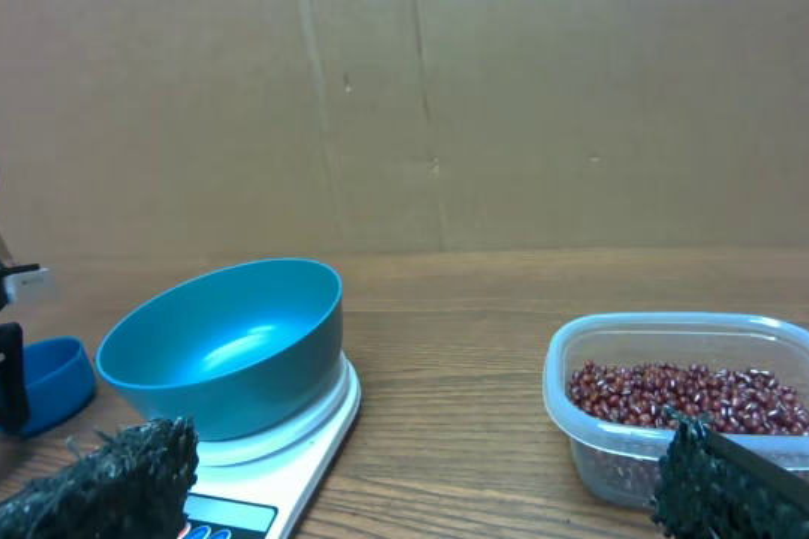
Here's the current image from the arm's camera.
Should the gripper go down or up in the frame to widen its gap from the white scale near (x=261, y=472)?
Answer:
up
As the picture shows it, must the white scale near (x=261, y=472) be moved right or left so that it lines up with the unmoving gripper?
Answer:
right
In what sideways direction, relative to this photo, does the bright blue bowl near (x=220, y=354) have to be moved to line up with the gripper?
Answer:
right
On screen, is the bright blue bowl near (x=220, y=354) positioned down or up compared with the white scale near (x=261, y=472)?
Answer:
up
